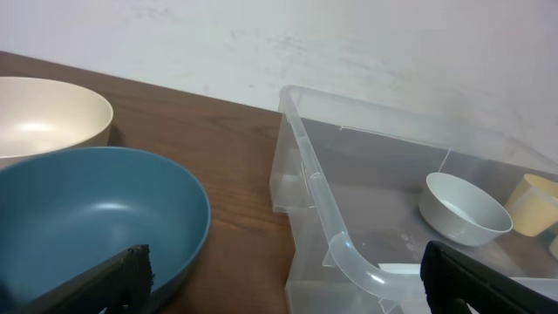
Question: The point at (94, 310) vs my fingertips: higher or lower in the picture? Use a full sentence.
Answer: In the picture, the point at (94, 310) appears lower than the fingertips.

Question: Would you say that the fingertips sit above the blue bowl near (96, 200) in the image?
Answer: No.

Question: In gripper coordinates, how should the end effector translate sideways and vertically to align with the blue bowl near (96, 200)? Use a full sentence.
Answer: In the gripper frame, pointing the fingers straight at the blue bowl near (96, 200) calls for a shift of 180 mm left and 86 mm down.

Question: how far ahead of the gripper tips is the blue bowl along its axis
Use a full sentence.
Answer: For the fingertips to be even with the blue bowl, the arm must advance 158 mm.

